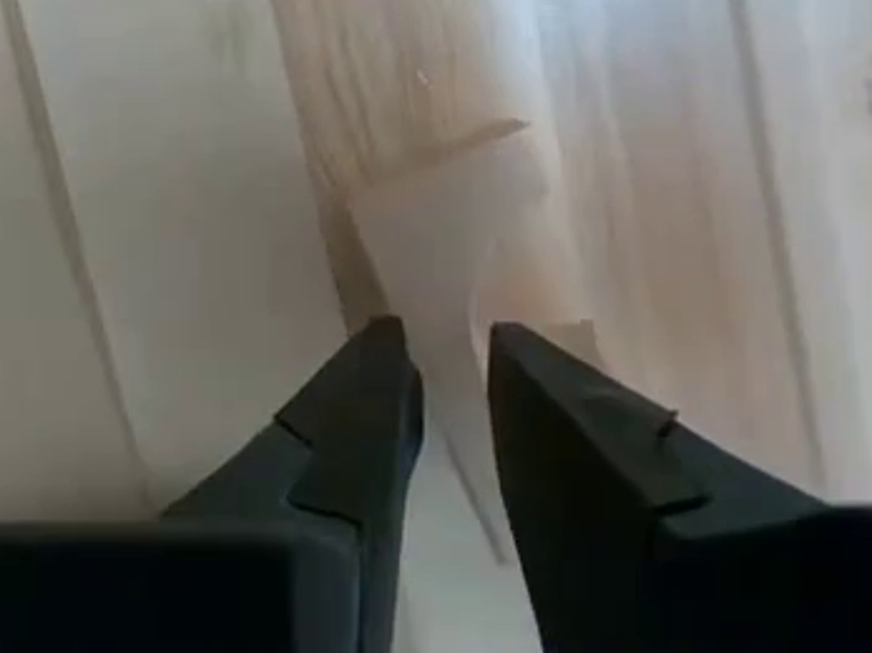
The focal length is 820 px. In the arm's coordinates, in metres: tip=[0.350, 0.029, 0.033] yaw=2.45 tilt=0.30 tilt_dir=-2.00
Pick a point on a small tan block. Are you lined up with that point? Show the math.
Small tan block: pixel (441, 247)
Where the gripper would land: (447, 307)
Gap right in the picture ≈ -0.001 m
Gap up in the picture ≈ 0.011 m
Picture right, in the arm's axes = (cos(yaw), sin(yaw)) = (cos(2.45), sin(2.45)) = (-0.770, 0.638)
Picture up, in the arm's axes = (-sin(yaw), cos(yaw)) = (-0.638, -0.770)
Move = gap right × picture right + gap up × picture up = -0.001 × (-0.770, 0.638) + 0.011 × (-0.638, -0.770) = (-0.006, -0.009) m
Goal = tip + move = (0.350, 0.029) + (-0.006, -0.009) = (0.344, 0.020) m
Length of the move = √((-0.006)² + (-0.009)²) = 0.011 m
Lined up (within 0.02 m)? 0.011 < 0.02, so yes
